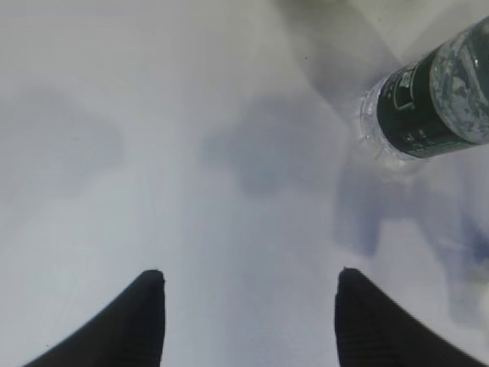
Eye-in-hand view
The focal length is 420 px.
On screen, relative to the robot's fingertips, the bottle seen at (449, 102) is higher.
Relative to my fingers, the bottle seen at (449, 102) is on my right.
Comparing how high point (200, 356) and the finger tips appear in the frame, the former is lower.
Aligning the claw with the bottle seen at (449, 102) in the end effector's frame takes 9 cm right and 4 cm up.
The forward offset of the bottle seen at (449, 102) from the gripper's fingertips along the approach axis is 9 cm.
